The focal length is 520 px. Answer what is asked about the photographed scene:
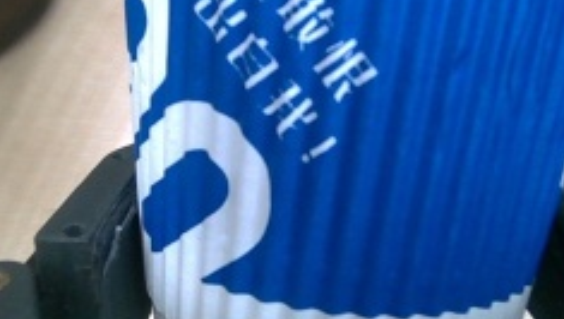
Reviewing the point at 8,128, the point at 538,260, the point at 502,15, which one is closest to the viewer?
the point at 502,15

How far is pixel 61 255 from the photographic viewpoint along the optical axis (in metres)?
0.068

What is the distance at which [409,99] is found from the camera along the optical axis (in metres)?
0.053

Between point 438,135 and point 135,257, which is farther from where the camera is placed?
point 135,257

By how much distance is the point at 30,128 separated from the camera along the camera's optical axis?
0.567ft

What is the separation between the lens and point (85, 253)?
0.222 ft

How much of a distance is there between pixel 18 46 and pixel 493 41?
0.178 m

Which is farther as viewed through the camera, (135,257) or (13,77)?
(13,77)

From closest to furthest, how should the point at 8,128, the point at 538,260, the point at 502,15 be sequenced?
the point at 502,15
the point at 538,260
the point at 8,128

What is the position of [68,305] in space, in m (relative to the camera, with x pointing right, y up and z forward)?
(-0.028, -0.019, 0.069)

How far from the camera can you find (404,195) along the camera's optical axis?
5.7 cm

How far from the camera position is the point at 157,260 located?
71 mm

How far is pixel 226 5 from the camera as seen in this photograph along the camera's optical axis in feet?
0.171

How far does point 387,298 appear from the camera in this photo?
0.203 feet

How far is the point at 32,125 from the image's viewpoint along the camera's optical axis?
0.173m

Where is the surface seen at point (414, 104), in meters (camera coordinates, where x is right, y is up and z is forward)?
(0.013, 0.006, 0.053)

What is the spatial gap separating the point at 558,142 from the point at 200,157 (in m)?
0.042

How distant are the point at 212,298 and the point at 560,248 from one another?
0.174 feet

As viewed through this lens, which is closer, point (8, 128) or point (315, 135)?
point (315, 135)

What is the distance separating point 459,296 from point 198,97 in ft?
0.130

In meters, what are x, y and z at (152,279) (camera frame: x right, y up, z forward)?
(-0.018, -0.017, 0.073)
